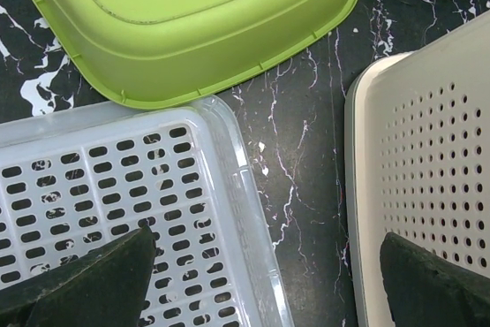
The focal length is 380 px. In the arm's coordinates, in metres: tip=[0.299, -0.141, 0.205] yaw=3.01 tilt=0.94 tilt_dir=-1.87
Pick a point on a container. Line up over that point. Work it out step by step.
Container: pixel (166, 38)
Spot straight below the gripper: (235, 229)
Gap right in the picture: about -0.044 m
Gap up in the picture: about 0.125 m
Picture right, in the arm's axes = (cos(yaw), sin(yaw)) = (cos(3.01), sin(3.01)) = (-0.991, 0.131)
Picture up, in the arm's axes = (-sin(yaw), cos(yaw)) = (-0.131, -0.991)
Move = gap right * picture right + gap up * picture up = -0.044 * (-0.991, 0.131) + 0.125 * (-0.131, -0.991) = (0.027, -0.130) m
New position = tip + move = (0.299, -0.141) + (0.027, -0.130) = (0.326, -0.271) m
Length of the move = sqrt(0.027^2 + (-0.130)^2) = 0.133 m
Lined up before moving (within 0.02 m)? 0.133 >= 0.02, so no
